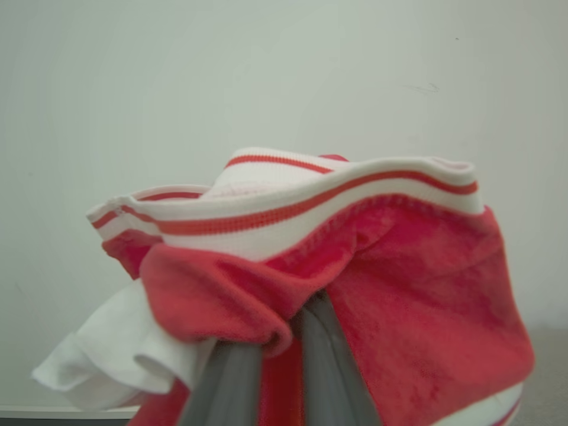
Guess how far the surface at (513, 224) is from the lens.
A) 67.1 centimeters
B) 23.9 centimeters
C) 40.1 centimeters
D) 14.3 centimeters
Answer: A)
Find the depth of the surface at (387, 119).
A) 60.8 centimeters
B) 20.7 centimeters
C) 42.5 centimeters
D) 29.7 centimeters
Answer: A)
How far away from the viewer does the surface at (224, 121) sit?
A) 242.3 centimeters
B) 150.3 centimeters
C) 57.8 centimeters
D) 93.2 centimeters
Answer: C)
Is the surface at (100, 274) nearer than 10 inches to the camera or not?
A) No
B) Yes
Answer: A)
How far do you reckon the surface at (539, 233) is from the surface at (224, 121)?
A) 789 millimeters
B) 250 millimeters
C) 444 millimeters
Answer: A)
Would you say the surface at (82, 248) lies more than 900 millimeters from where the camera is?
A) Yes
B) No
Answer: B)
